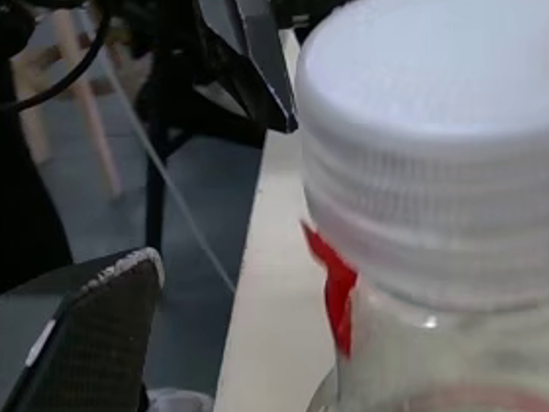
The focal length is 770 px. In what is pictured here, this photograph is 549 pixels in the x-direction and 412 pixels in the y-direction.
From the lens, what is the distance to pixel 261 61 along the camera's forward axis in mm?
177

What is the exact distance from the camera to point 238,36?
184 millimetres

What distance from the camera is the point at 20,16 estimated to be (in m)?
0.371

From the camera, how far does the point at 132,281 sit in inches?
3.64
